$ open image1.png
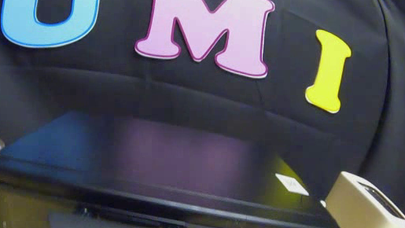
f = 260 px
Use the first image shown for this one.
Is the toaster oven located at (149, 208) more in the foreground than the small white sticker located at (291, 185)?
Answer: Yes.
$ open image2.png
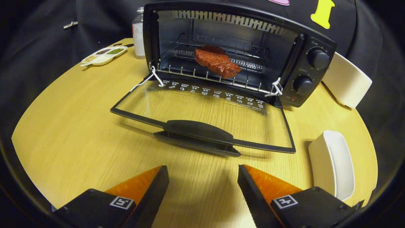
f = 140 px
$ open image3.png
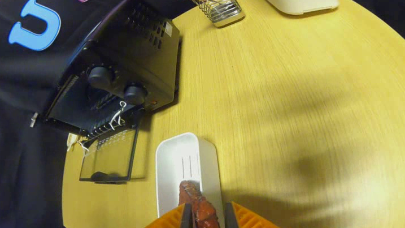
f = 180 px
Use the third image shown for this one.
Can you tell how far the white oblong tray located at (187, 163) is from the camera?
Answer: Around 0.242 m.
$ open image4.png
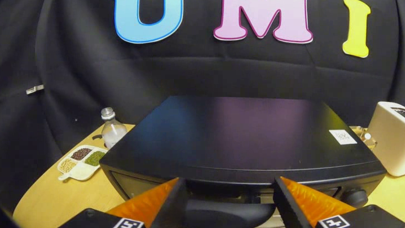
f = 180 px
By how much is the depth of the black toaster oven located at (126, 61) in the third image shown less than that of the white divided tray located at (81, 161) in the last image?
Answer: 0.162 m.
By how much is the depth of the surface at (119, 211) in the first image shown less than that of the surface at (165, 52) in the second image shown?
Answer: 0.110 m.
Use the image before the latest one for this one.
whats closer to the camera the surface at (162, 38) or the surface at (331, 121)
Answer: The surface at (331, 121).
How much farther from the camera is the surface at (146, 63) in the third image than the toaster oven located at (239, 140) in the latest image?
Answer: 0.077 m.
